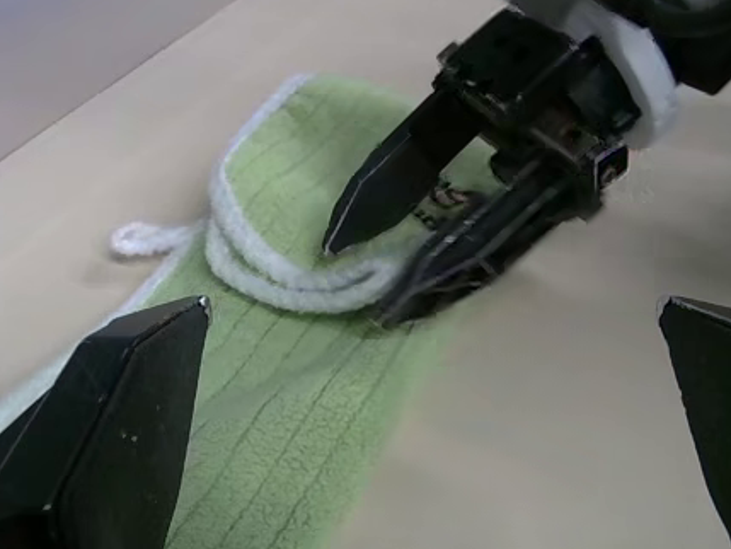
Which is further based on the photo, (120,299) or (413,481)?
(120,299)

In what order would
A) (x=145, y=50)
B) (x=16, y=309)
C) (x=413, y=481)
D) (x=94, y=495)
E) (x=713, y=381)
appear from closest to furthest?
(x=94, y=495), (x=713, y=381), (x=413, y=481), (x=16, y=309), (x=145, y=50)

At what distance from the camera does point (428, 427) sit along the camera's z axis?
0.732ft

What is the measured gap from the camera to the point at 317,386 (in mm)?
230

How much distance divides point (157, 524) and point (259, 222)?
0.202 meters

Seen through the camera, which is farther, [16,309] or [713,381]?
[16,309]

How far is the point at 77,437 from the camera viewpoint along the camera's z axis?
2.49 inches

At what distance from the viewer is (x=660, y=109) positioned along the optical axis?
21.3 cm

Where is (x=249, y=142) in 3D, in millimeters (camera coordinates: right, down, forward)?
(-51, -58, 299)

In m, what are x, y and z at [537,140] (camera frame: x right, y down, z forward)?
(0.056, -0.043, 0.218)

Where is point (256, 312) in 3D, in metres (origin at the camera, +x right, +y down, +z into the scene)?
(-0.041, 0.014, 0.252)

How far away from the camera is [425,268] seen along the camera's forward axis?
22.7 centimetres

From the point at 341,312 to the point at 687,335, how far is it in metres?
0.164

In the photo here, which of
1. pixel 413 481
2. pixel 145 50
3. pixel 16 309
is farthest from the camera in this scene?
pixel 145 50

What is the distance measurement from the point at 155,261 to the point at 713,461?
0.235 meters

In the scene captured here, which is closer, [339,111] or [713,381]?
[713,381]

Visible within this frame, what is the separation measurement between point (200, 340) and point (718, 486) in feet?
0.246

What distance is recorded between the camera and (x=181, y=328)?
0.299ft

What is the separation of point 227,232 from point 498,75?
11.7 centimetres

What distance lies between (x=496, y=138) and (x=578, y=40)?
0.143ft

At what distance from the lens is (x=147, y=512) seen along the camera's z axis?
0.247 ft

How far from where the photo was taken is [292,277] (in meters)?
0.251

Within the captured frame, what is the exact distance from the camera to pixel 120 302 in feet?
0.869
